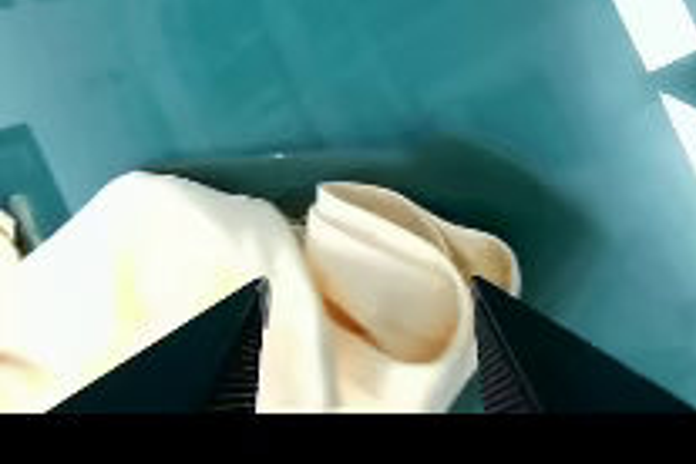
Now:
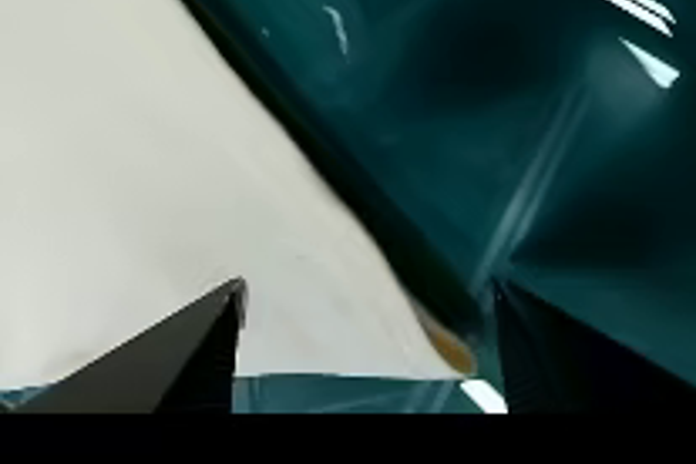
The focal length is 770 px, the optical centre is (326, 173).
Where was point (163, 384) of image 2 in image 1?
on the gripper
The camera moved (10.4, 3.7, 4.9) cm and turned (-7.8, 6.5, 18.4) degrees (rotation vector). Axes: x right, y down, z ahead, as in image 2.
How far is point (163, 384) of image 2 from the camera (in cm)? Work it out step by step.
In image 1: it moves with the camera, so can't triangulate
Depth ≈ 12.0 cm
